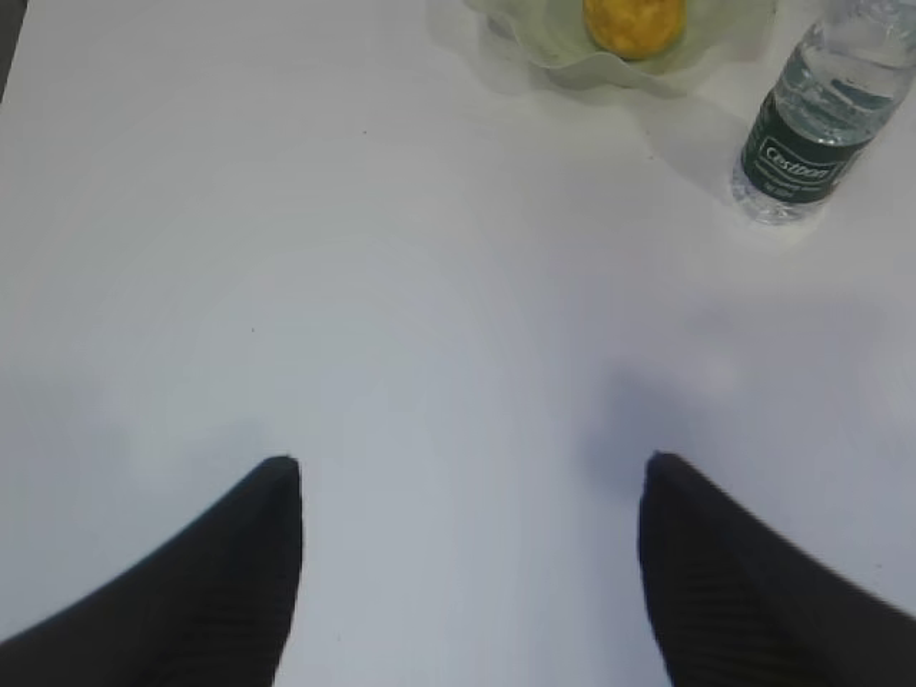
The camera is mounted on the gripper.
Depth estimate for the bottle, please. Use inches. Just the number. 13.6
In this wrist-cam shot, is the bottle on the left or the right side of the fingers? right
